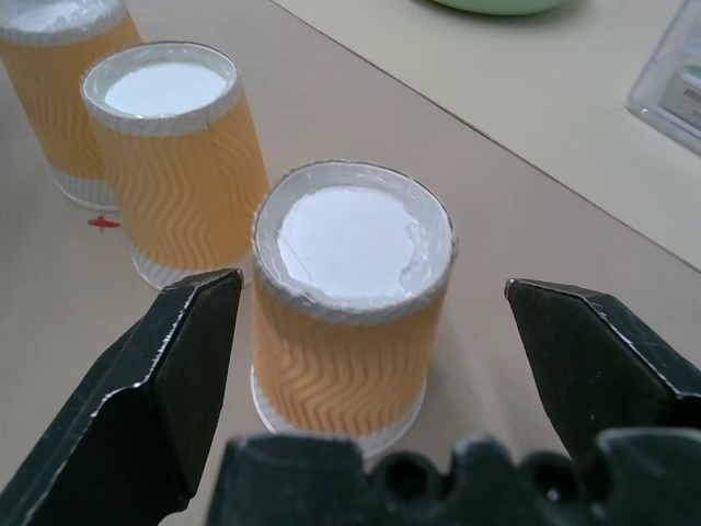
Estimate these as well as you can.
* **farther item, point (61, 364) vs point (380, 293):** point (61, 364)
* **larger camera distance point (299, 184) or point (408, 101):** point (408, 101)
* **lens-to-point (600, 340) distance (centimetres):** 7.1
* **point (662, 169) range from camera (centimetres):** 27.4
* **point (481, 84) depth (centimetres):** 32.9
